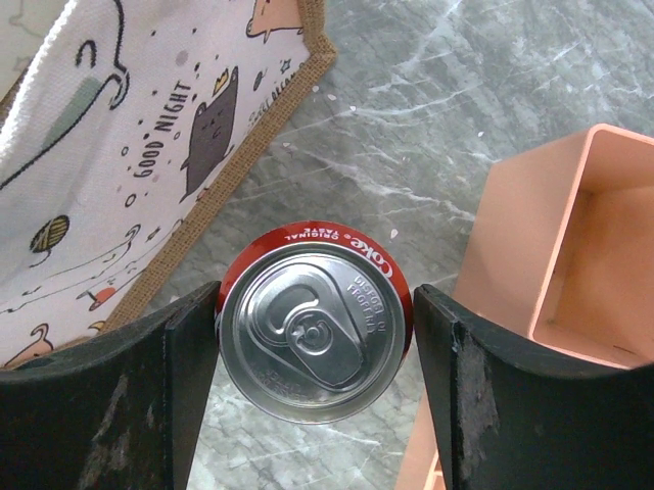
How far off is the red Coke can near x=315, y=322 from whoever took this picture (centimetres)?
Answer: 11.5 centimetres
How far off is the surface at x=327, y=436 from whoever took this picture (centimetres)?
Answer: 23.5 centimetres
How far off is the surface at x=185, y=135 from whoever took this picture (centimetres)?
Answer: 13.9 centimetres
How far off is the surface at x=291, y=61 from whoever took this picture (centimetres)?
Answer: 20.7 centimetres
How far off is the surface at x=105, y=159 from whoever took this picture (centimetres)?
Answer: 10.4 centimetres
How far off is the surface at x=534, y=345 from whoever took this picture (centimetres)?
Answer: 9.0 centimetres
